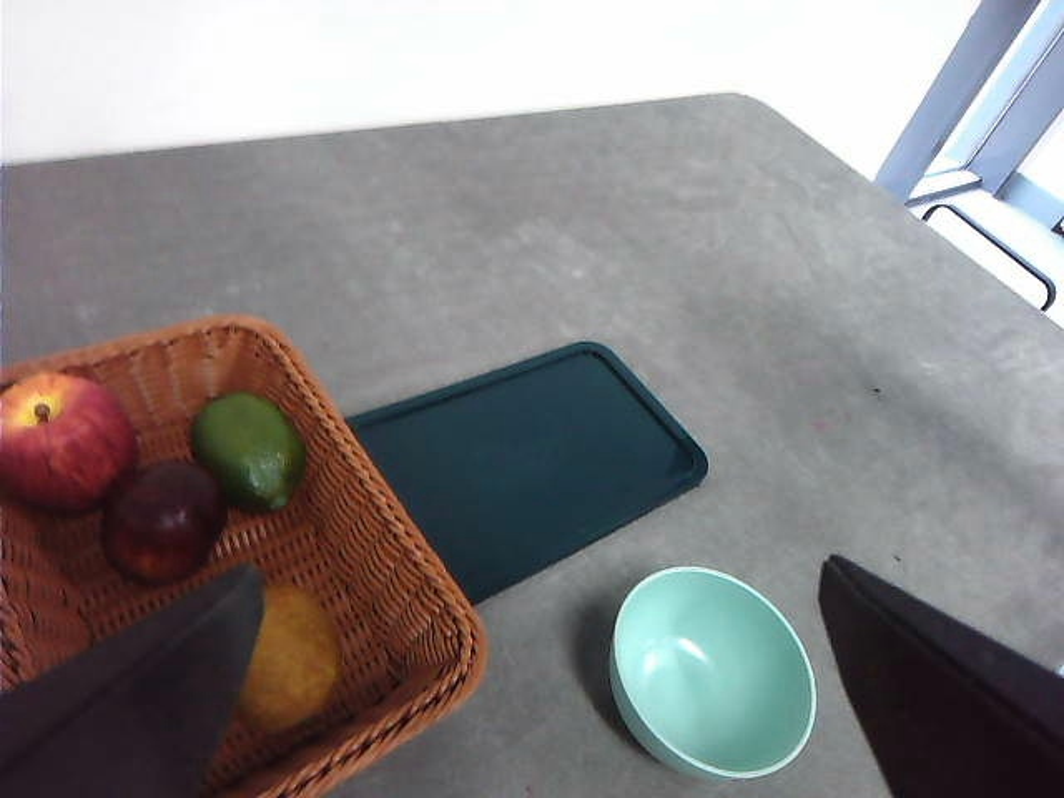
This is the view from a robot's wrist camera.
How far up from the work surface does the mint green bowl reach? The mint green bowl rises 4.7 centimeters from the work surface.
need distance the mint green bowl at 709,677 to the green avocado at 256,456 Measured point to point, the mint green bowl at 709,677 and the green avocado at 256,456 are 30.7 centimeters apart.
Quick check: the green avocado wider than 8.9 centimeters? no
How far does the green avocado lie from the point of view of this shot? The green avocado has a depth from the camera of 43.3 centimeters.
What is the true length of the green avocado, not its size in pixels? At its longest, the green avocado measures roughly 7.4 centimeters.
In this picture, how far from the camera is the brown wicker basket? The brown wicker basket lies at roughly 41.4 centimeters from the camera.
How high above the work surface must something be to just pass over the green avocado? The top of the green avocado is 6.4 centimeters above the work surface.
